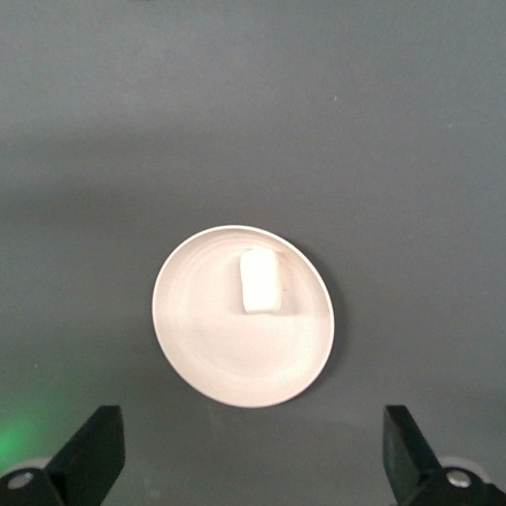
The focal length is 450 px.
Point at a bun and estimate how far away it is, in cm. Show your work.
Location: (261, 281)
Edge pixels: (258, 245), (263, 312)
Size in the image = sqrt((263 - 258)^2 + (312 - 245)^2) = 67 px
Real size ≈ 6.6 cm
Distance = focal length * real size / size in the image = 450 * 6.6 / 67 = 44.3 cm
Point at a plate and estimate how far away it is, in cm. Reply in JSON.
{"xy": [226, 356], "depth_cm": 49.2}
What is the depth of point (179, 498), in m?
0.551
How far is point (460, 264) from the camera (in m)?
0.422
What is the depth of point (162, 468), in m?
0.548
